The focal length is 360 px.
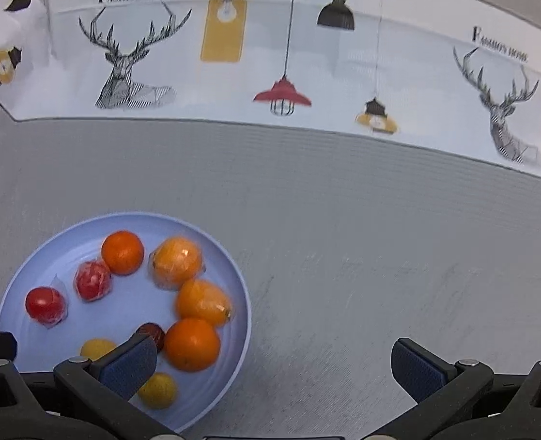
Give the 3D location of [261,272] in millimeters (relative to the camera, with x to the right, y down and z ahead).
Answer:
(-7, 44, 303)

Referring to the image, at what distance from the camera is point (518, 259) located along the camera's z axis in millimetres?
342

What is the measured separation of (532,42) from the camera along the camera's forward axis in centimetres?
48.0

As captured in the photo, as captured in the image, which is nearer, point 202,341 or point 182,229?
point 202,341

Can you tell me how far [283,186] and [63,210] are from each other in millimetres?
234

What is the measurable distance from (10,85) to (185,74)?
290 mm

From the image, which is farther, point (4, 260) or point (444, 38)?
point (444, 38)

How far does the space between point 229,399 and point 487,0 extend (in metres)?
0.69

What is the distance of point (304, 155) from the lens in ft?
1.40

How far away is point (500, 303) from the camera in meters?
0.30

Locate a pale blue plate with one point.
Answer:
(29,268)

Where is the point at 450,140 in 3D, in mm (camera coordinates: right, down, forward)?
(270, -125, 492)

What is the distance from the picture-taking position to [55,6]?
0.47m

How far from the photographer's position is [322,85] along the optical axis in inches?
20.16

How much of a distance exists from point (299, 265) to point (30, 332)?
0.24 m

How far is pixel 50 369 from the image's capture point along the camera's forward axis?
216 millimetres

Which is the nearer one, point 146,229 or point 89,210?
point 146,229

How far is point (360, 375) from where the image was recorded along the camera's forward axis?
243mm
